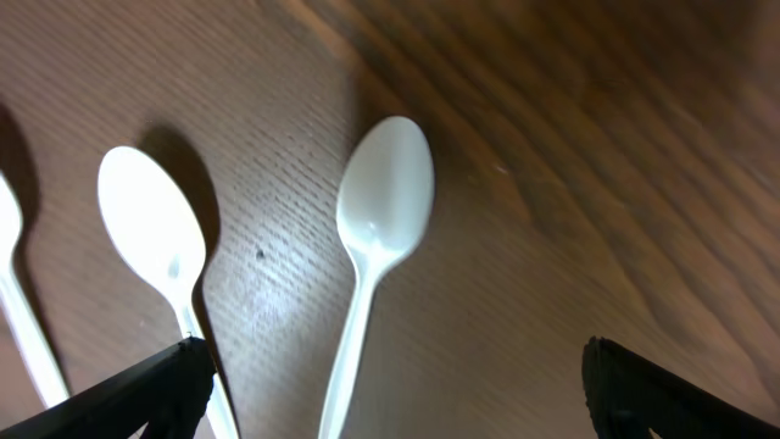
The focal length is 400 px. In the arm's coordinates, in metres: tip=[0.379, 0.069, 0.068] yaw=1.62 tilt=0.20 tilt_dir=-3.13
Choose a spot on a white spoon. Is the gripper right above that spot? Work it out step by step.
White spoon: pixel (44, 372)
Where the gripper would land: (389, 254)
Gap right in the image ~ -0.167 m
Gap up in the image ~ -0.064 m
Image right, in the arm's axes = (cos(yaw), sin(yaw)) = (cos(1.62), sin(1.62)) = (-0.049, 0.999)
Image up, in the arm's axes = (-sin(yaw), cos(yaw)) = (-0.999, -0.049)
Move = gap right * image right + gap up * image up = -0.167 * (-0.049, 0.999) + (-0.064) * (-0.999, -0.049) = (0.072, -0.164) m
Target = tip + move = (0.379, 0.069) + (0.072, -0.164) = (0.451, -0.095) m
Distance to move = sqrt(0.072**2 + (-0.164)**2) = 0.179 m
Lined up (within 0.02 m)? 0.179 >= 0.02, so no
